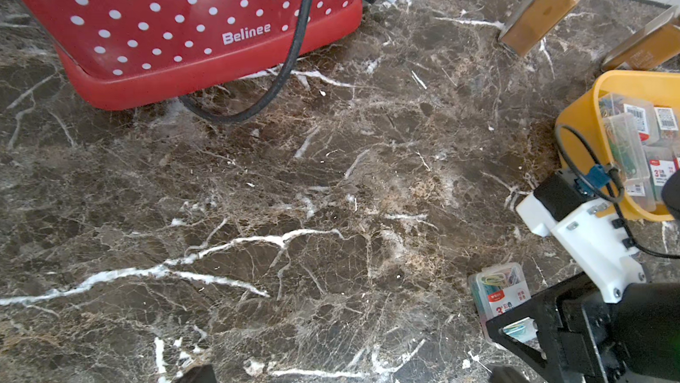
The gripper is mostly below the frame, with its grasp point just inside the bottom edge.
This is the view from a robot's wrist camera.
the red dotted toaster L/R of the fingertips = left
forward distance from fingertips along the gripper's pointing direction to the red dotted toaster (inches) = 7.0
up/down move to align with the red dotted toaster (tool frame) (inches; positive means up) = +4.2
